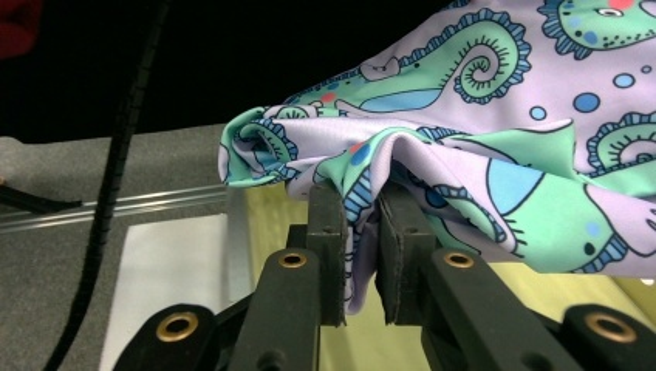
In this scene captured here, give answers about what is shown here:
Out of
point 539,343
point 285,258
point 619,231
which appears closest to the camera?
point 539,343

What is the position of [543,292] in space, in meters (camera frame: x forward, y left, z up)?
(0.254, -0.165, -0.082)

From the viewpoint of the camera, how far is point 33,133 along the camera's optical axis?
1.214 meters

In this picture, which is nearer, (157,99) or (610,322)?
(610,322)

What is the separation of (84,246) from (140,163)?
1.268ft

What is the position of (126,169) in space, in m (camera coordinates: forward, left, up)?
(1.288, 0.775, 0.061)

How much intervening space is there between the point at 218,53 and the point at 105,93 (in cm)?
42.3

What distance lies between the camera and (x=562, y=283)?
260mm

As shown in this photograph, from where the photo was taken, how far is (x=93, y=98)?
3.702ft

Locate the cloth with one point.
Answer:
(480,155)

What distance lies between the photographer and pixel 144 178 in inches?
49.31

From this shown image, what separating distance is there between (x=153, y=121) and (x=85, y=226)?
0.434 metres

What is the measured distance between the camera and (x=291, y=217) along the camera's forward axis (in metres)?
0.292

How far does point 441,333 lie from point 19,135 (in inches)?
64.58

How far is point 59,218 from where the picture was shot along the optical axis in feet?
3.667

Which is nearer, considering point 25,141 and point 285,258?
point 285,258

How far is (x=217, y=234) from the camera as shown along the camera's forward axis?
11.24 inches

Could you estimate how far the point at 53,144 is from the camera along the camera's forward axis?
1374mm
